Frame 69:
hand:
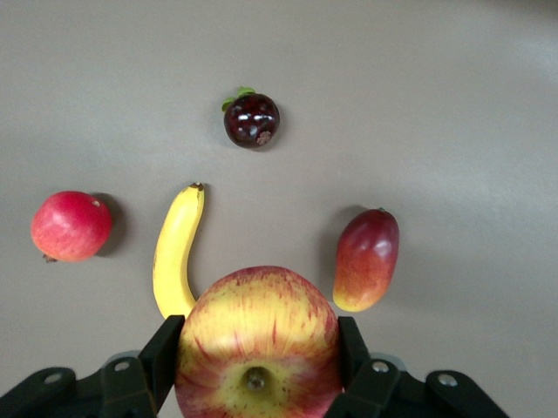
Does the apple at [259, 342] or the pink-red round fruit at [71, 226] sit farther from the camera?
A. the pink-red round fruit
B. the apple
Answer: A
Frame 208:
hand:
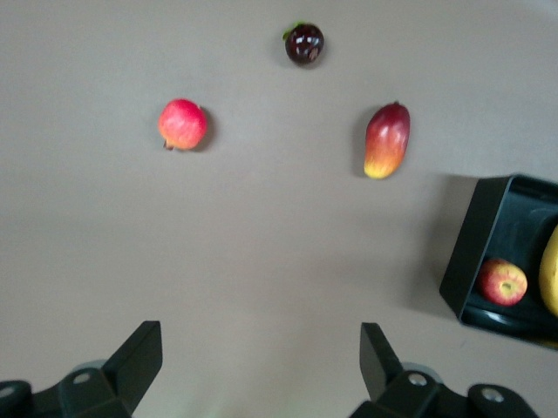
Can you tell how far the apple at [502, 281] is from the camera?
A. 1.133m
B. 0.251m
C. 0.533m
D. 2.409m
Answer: C
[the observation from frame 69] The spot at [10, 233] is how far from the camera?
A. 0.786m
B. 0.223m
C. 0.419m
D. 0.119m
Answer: C
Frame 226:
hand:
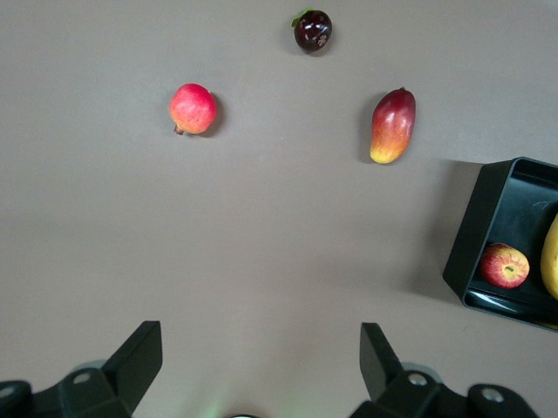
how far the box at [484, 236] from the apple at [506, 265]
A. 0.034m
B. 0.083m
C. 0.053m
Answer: B
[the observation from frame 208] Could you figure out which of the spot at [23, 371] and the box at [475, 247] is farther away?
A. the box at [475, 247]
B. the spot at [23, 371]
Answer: B
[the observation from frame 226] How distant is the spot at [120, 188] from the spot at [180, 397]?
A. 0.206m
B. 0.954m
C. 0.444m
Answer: C
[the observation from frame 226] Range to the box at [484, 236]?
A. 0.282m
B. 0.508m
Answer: B
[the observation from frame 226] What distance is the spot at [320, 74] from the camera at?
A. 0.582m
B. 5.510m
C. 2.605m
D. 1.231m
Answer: A
